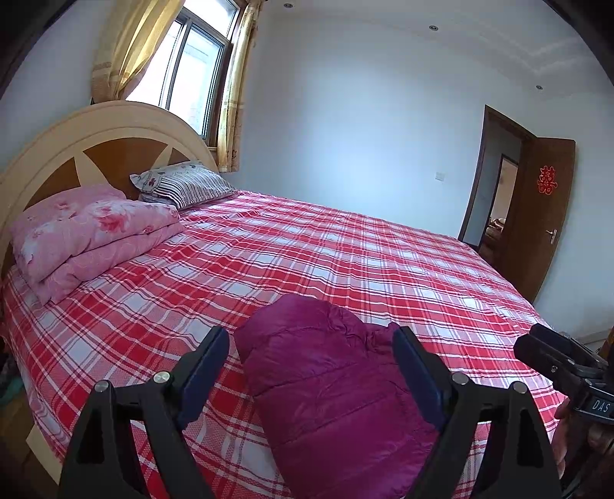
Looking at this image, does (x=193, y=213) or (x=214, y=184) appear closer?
(x=193, y=213)

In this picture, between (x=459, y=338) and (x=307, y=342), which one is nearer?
(x=307, y=342)

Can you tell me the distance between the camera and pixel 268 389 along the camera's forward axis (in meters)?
0.225

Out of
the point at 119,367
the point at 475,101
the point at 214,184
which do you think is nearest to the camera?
the point at 119,367

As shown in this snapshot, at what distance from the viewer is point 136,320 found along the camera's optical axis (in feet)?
1.057

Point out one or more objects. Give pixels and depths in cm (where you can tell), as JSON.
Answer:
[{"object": "magenta puffer jacket", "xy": [326, 388], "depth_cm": 23.2}, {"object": "open brown door", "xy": [545, 215]}, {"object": "curved headboard", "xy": [96, 150]}, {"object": "folded pink floral quilt", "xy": [92, 234]}, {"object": "red plaid bed", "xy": [345, 253], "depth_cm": 79.0}, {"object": "striped pillow", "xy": [184, 184], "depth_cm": 92.5}]

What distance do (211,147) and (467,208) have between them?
8.350 feet

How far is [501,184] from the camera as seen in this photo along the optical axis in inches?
123.52

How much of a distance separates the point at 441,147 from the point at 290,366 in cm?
249.5

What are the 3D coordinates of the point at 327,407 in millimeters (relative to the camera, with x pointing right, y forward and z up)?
(19, 210, -147)

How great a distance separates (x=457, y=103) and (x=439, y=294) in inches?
91.83

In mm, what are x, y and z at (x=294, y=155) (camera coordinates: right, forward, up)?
(-147, 2170, 1079)

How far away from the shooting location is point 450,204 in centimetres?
211.0

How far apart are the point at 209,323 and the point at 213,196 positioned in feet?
3.120

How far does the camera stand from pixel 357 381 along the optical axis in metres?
0.246

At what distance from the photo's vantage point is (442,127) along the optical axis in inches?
71.12

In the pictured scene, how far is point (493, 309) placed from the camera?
1.891 feet

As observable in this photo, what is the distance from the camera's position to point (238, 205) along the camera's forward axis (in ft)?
3.881
